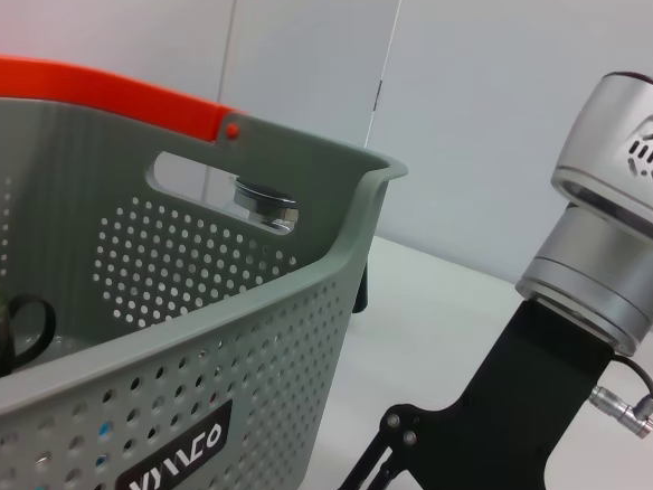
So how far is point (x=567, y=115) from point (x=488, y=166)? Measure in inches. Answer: 4.4 inches
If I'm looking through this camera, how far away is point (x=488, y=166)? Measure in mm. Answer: 883 millimetres
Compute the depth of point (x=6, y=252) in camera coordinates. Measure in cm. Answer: 43.8 centimetres
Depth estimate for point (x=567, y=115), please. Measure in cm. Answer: 83.3 centimetres
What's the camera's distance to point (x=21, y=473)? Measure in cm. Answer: 16.6 centimetres
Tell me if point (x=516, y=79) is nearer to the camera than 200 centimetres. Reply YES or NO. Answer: YES
